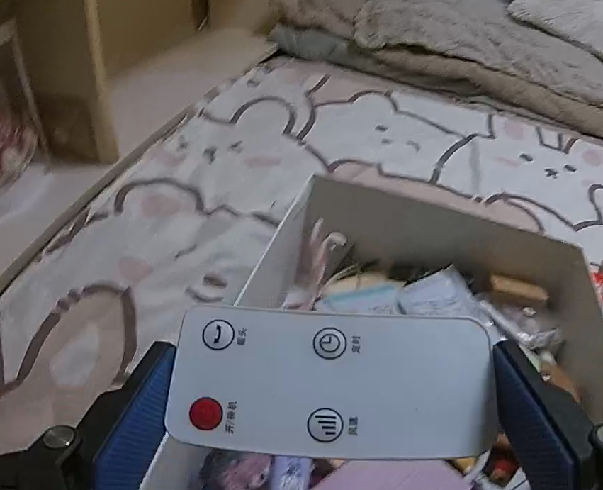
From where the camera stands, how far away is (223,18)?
39.97 inches

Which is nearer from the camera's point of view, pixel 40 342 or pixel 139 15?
pixel 40 342

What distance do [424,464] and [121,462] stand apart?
20.0 cm

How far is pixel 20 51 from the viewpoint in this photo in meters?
0.387

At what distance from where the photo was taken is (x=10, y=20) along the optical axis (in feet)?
1.162

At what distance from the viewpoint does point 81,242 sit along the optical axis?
416 millimetres

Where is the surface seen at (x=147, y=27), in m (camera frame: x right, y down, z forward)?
(-0.345, -0.471, 0.830)

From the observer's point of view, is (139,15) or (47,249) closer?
(47,249)

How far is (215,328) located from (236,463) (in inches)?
6.18

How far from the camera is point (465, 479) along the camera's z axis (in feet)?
0.735

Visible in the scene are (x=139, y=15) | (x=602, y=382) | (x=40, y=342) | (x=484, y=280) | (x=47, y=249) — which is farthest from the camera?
(x=139, y=15)

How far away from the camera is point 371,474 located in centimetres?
22.0

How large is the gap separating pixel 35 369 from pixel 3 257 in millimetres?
148

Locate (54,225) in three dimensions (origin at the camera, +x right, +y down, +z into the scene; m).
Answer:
(-0.275, -0.019, 0.429)

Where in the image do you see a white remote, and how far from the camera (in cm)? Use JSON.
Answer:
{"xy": [334, 386], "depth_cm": 10.4}

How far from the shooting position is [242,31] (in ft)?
3.319

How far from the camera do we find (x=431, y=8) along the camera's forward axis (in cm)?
81.9

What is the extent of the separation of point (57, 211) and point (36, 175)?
0.272ft

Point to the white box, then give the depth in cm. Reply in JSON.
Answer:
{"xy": [441, 227], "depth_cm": 36.8}
